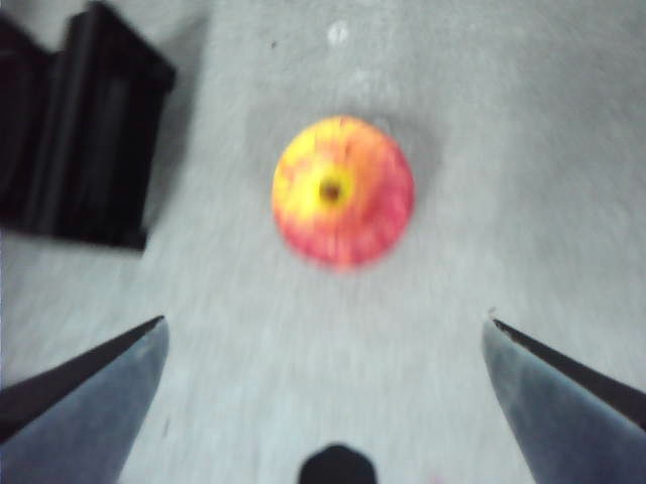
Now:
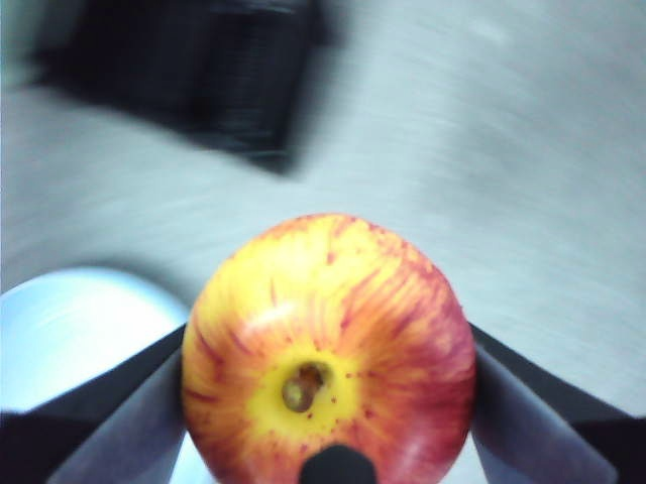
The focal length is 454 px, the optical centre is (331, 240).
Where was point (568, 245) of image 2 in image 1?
[463, 259]
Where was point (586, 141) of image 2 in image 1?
[454, 135]
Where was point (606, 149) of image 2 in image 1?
[479, 139]
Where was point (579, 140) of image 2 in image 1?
[446, 136]
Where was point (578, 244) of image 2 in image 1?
[474, 255]
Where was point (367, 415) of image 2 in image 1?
moved
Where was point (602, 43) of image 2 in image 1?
[445, 22]
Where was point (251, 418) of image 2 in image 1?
moved
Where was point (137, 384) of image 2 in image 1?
on the gripper
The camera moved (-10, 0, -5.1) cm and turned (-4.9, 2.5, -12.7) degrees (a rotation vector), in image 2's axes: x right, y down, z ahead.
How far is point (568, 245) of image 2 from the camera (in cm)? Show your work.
Match in image 1: (463, 259)
Lens distortion: small
Corrected for the turn = (463, 259) rotated by (4.9, -2.5, 12.7) degrees = (439, 246)
Parallax in x = 439 − 568 = -129 px
Pixels from centre = 439 − 331 = 108 px
Depth = (focal length × move right − pixels from centre × move ahead) ÷ parallax = (454 × (-10) − 108 × (-5.1)) ÷ (-129) = (-4540 − (-550.8)) ÷ (-129) = -3989.2 ÷ (-129) = 30.9 cm
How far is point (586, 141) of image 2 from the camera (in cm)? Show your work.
Match in image 1: (454, 135)
Lens distortion: small
Corrected for the turn = (454, 135) rotated by (4.9, -2.5, 12.7) degrees = (460, 123)
Parallax in x = 460 − 586 = -126 px
Pixels from centre = 460 − 331 = 129 px
Depth = (focal length × move right − pixels from centre × move ahead) ÷ parallax = (454 × (-10) − 129 × (-5.1)) ÷ (-126) = (-4540 − (-657.9)) ÷ (-126) = -3882.1 ÷ (-126) = 30.8 cm
